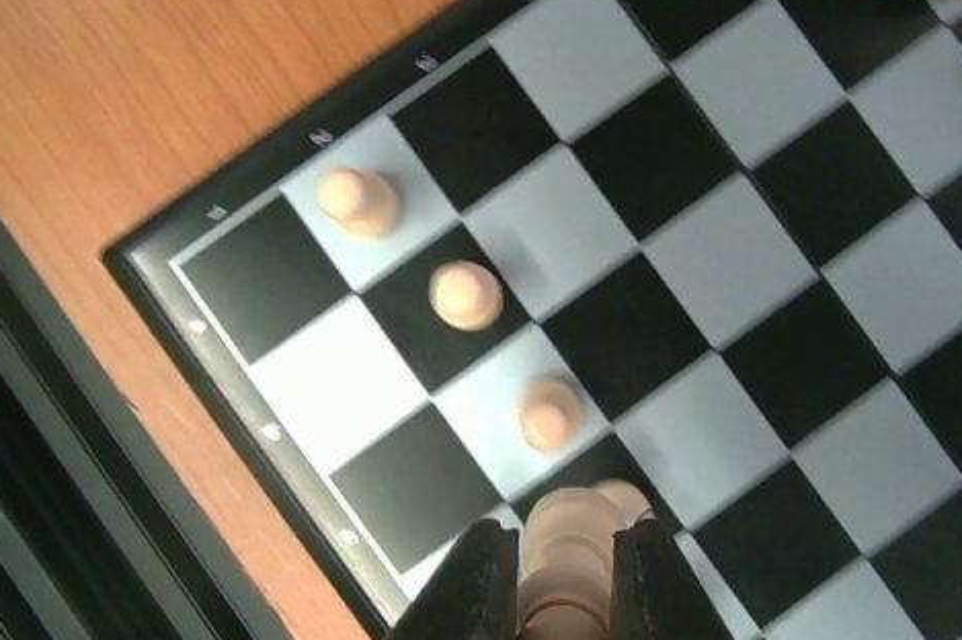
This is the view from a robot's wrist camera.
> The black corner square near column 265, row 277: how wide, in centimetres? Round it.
3 cm
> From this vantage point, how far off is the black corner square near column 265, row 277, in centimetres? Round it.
20 cm
